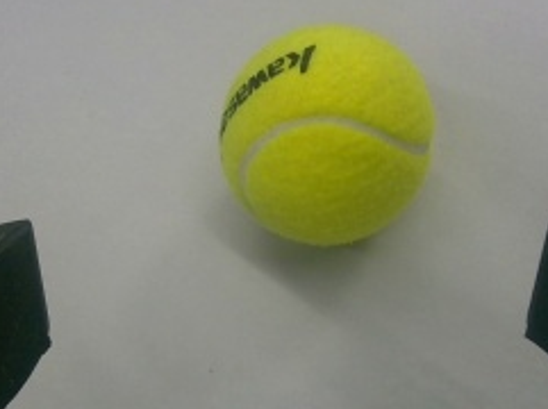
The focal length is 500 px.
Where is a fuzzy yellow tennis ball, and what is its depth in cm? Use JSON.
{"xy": [326, 135], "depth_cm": 12.6}
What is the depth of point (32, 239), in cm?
8.1
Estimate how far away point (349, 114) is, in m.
0.125
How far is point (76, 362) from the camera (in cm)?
18.2
